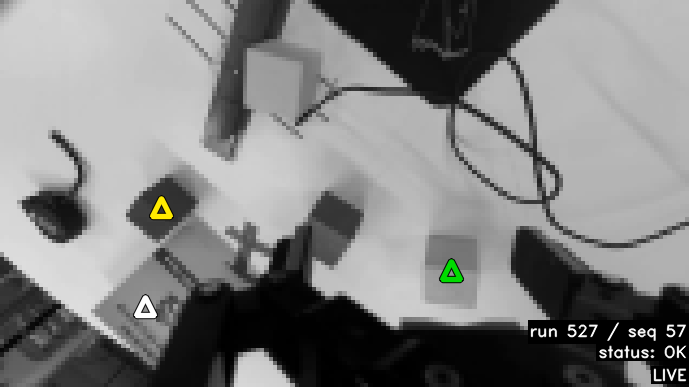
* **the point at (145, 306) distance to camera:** 23.4 inches
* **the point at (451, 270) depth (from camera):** 14.5 inches
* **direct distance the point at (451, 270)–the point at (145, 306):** 18.6 inches
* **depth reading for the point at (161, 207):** 18.9 inches
